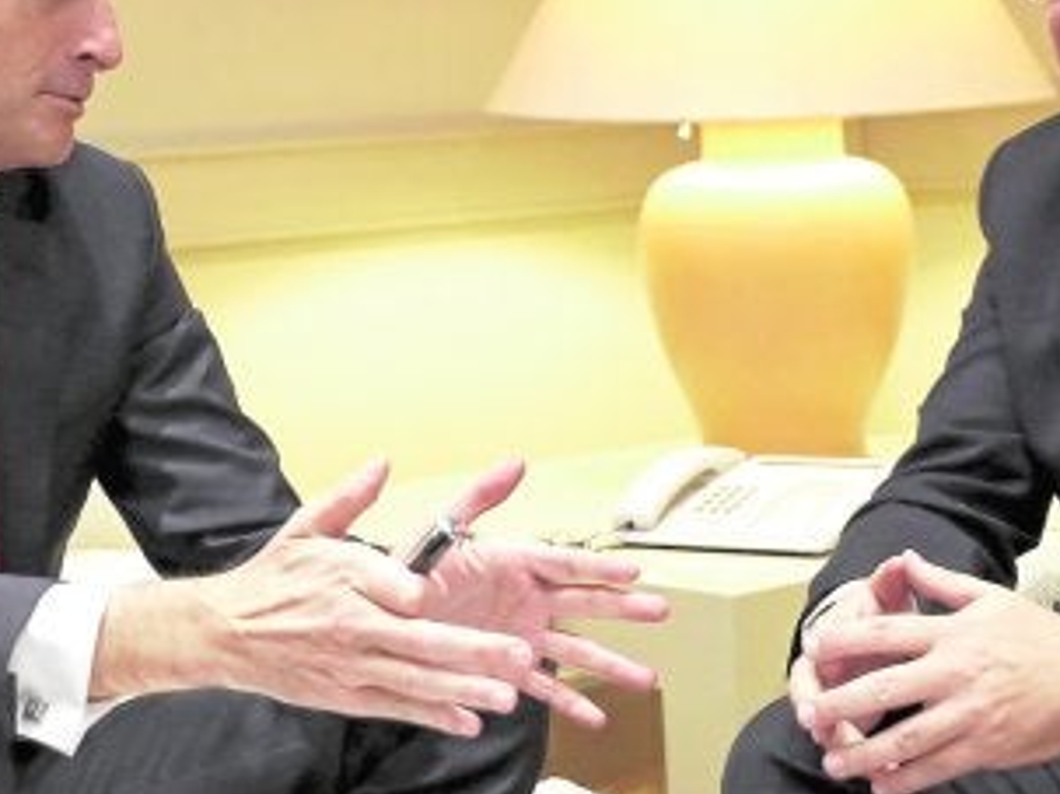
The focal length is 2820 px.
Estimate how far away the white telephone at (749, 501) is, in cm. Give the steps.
Opposite edges: (609, 537), (887, 465)
Real size across the view ≈ 30.4 cm
Apparent size = √((887 − 609)² + (537 − 465)²) = 287 px
Depth = focal length × real size / apparent size = 2820 × 30.4 / 287 = 298.7 cm
